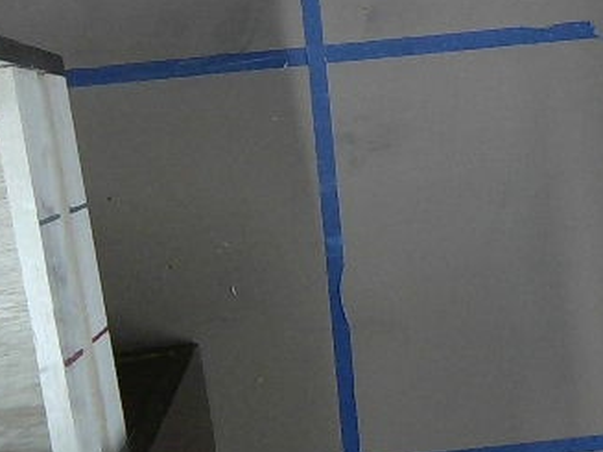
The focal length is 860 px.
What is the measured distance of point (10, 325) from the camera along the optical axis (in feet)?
1.194

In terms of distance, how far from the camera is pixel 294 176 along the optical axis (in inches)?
18.66

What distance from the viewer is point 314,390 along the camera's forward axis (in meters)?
0.497

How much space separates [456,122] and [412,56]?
0.044 meters

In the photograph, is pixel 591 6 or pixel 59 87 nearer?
pixel 59 87

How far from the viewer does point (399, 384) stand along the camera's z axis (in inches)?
19.51

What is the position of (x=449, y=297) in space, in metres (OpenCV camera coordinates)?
(0.084, 0.041, 0.485)

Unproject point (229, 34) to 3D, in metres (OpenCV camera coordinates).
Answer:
(-0.039, -0.104, 0.460)

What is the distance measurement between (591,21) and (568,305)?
0.526ft

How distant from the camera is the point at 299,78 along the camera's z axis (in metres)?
0.464

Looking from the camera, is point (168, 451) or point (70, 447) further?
point (168, 451)

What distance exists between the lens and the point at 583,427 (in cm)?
49.8

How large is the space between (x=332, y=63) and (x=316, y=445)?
0.718 ft

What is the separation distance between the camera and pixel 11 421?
368 millimetres

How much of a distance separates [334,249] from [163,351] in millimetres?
112

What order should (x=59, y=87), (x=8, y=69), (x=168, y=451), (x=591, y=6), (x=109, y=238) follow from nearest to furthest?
(x=8, y=69), (x=59, y=87), (x=168, y=451), (x=591, y=6), (x=109, y=238)

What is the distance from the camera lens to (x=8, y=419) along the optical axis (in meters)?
0.368

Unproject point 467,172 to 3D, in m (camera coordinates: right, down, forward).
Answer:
(0.092, -0.030, 0.471)

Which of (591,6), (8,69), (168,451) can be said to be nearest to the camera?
(8,69)

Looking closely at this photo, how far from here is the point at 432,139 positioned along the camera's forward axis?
0.468 m

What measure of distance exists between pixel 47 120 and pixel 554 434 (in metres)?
0.337

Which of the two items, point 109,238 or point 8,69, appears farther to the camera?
point 109,238

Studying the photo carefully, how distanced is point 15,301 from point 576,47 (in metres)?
0.311
